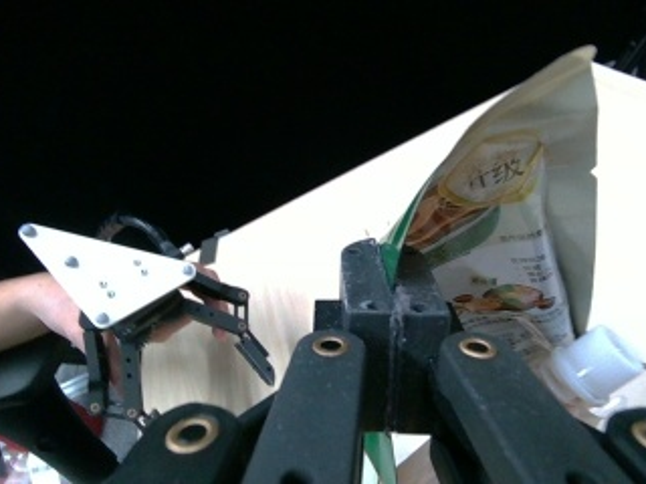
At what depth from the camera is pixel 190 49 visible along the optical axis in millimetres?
891

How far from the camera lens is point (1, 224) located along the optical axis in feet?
3.603

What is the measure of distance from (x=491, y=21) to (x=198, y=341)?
952mm

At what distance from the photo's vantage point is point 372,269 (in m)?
0.098

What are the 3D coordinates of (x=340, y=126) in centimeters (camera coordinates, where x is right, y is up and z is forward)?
(4.2, 28.1, 106.2)

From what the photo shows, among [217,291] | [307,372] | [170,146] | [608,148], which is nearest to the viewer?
[307,372]

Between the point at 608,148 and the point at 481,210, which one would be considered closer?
the point at 481,210

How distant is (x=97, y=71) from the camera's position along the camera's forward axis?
889 mm

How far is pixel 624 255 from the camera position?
1.063 feet

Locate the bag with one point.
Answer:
(501,224)

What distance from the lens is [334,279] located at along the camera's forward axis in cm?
41.8

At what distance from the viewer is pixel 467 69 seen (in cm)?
103.5

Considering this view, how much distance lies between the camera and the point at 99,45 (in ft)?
2.814

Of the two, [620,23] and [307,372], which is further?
[620,23]

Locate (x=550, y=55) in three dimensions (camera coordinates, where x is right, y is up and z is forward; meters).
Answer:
(0.559, 0.460, 1.059)

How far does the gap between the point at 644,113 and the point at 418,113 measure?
0.698m

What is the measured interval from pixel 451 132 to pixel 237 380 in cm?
35.8

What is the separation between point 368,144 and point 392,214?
695 millimetres

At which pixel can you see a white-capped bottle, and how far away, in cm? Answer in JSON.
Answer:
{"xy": [600, 361], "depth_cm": 13.3}
